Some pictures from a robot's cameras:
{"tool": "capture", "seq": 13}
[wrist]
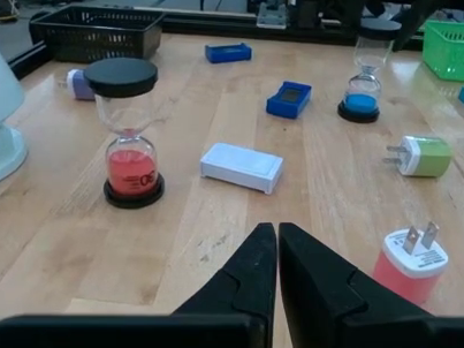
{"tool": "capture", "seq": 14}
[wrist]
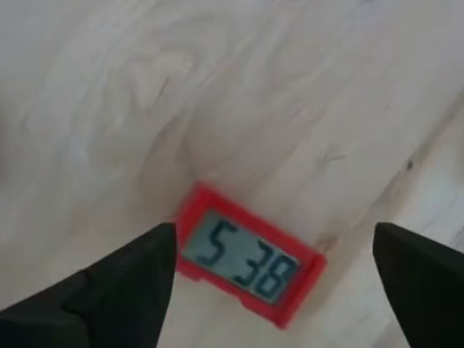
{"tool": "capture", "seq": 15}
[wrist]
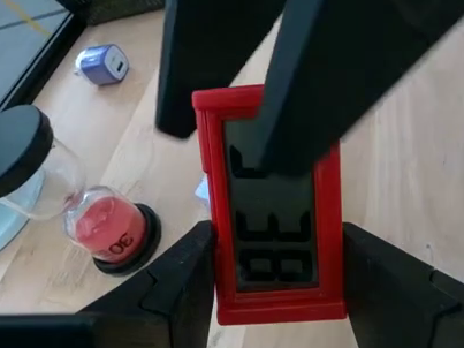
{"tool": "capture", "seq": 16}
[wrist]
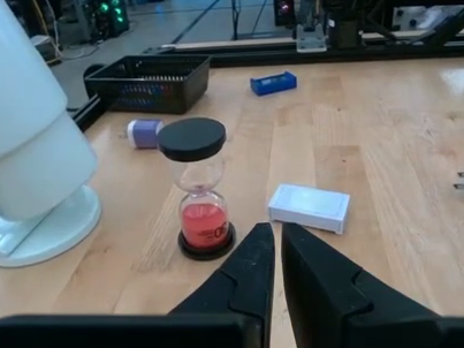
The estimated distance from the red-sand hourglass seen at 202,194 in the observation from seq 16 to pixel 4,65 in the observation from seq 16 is 15.4 centimeters.
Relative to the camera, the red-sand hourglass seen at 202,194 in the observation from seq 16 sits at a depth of 27.2 centimeters.
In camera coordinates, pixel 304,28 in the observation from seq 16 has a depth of 72.0 centimeters.
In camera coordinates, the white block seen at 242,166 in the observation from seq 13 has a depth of 29.6 centimeters.
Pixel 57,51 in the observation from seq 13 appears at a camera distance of 50.5 centimeters.
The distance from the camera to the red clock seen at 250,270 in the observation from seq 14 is 14.8 centimeters.
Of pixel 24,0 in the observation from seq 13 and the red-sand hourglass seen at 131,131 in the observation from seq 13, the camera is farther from pixel 24,0 in the observation from seq 13.
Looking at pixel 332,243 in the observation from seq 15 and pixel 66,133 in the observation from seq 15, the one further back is pixel 66,133 in the observation from seq 15.
